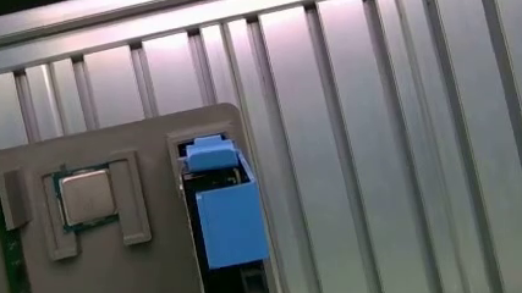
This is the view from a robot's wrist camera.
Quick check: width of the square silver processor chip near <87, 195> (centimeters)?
3.1 cm

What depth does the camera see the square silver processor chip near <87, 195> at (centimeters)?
30.3 cm

